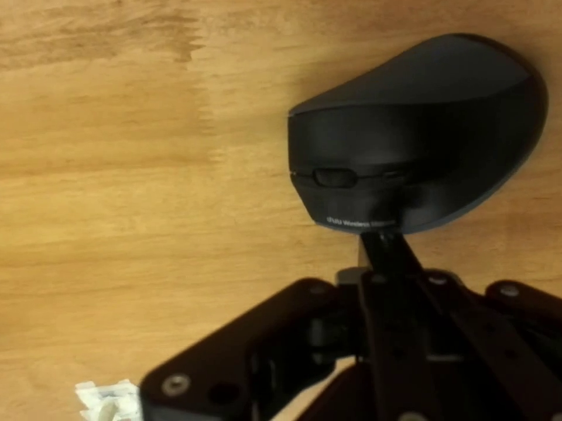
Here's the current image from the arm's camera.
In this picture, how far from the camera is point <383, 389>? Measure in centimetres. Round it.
7 centimeters
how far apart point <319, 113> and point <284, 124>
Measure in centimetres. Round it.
4 centimeters
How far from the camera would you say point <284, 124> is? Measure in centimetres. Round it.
19 centimeters
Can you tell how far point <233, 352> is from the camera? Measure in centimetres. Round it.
9 centimeters
